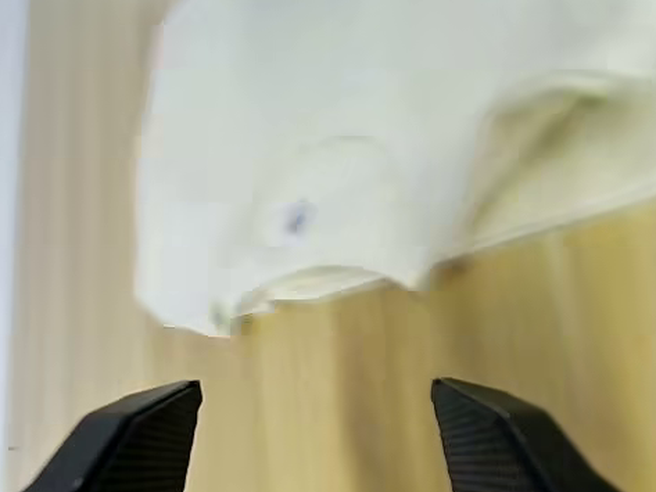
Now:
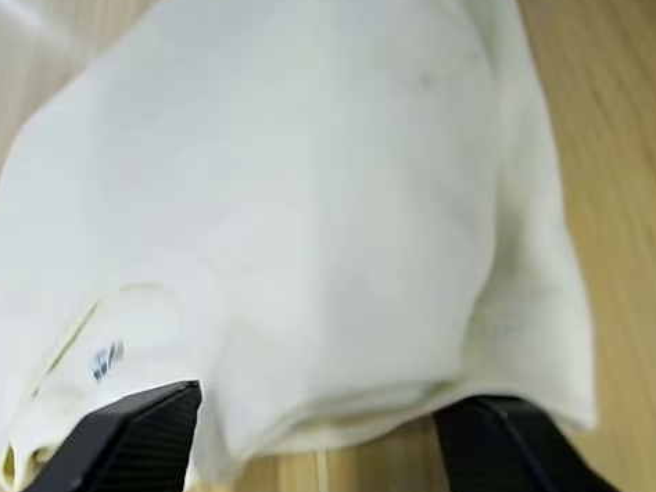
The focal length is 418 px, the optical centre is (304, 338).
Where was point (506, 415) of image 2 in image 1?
on the gripper
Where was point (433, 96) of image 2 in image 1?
out of view
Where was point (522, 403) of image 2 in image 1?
on the gripper
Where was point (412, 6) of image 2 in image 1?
out of view
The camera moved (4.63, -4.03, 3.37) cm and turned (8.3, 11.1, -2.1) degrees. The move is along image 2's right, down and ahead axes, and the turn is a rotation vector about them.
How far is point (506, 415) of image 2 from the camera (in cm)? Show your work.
Same point in image 1: it moves with the camera, so can't triangulate
Depth by eye ≈ 6.8 cm
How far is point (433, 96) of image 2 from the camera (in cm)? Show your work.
Same point in image 1: out of view, so can't triangulate
Depth by eye ≈ 11.9 cm
